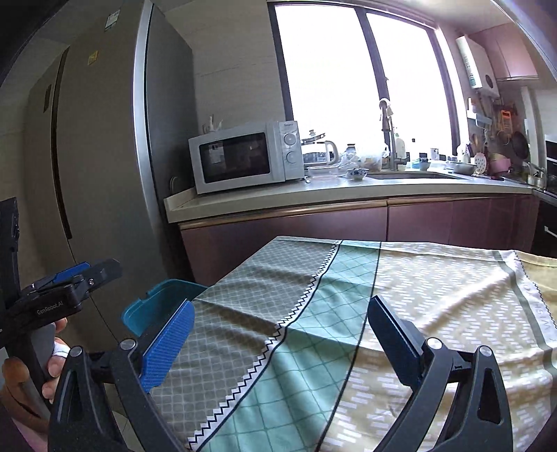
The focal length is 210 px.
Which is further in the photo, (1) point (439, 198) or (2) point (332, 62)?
(2) point (332, 62)

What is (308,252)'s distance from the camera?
425 mm

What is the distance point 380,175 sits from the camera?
1.051 meters

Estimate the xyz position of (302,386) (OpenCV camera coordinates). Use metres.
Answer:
(0.021, 0.134, 0.163)

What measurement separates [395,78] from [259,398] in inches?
70.32

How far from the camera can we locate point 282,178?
79.8 cm

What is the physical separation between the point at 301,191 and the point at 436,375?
2.049 ft

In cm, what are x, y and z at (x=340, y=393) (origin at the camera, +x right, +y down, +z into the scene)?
(5.4, 13.8, 15.2)

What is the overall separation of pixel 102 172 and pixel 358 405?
0.829 m

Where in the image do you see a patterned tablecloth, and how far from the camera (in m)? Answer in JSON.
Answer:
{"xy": [400, 296], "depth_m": 0.262}

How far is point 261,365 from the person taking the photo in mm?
195

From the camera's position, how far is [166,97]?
0.629 metres

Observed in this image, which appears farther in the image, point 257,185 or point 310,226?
point 257,185

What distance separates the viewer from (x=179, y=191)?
763 mm

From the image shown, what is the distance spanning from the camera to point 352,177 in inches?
31.16

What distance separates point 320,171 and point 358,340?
0.775 m

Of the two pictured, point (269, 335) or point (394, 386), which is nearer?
point (394, 386)

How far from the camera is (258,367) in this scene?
193mm
